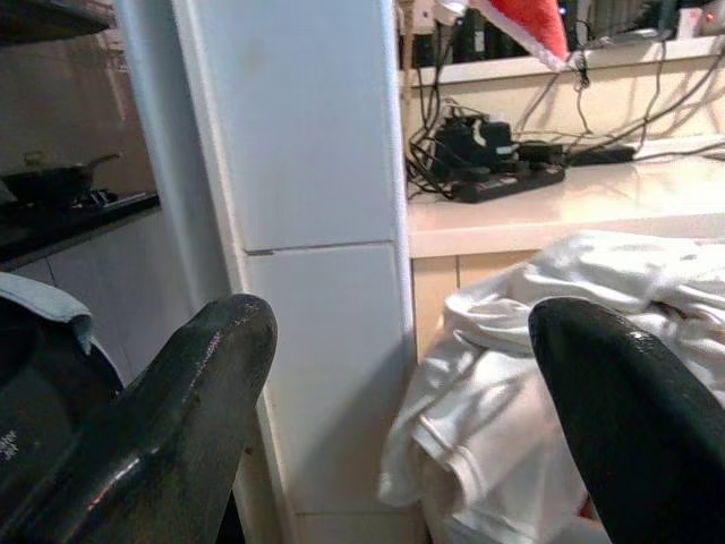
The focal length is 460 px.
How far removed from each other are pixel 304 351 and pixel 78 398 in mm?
176

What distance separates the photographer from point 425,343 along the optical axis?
411 millimetres

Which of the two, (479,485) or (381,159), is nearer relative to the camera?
(479,485)

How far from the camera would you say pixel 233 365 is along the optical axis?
0.08 metres

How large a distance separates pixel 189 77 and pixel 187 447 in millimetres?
316

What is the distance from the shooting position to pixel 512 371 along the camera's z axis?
30.1 centimetres

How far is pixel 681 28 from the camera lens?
89.6cm

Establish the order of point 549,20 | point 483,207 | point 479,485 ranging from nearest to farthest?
point 479,485, point 549,20, point 483,207

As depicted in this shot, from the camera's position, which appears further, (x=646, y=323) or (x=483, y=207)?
(x=483, y=207)

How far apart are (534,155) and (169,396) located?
2.746ft

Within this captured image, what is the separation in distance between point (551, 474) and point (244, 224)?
0.896 ft

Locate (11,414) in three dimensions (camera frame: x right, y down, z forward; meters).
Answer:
(-0.182, 0.071, 0.235)

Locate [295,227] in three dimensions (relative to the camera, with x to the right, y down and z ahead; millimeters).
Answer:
(-56, -39, 365)

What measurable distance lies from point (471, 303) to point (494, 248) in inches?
10.52

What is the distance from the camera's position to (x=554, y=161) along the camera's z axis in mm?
792

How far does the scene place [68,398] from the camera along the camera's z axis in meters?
0.27

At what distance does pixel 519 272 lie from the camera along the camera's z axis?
34.2cm

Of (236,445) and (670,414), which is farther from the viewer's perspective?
(236,445)

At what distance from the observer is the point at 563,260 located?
32.4cm

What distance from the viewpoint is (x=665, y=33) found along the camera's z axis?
0.90 meters

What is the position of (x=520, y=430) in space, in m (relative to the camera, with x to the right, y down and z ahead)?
(0.090, 0.089, 0.265)

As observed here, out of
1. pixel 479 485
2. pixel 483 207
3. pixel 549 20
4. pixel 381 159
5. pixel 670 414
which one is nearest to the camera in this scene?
pixel 670 414

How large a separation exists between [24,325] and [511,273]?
1.075ft
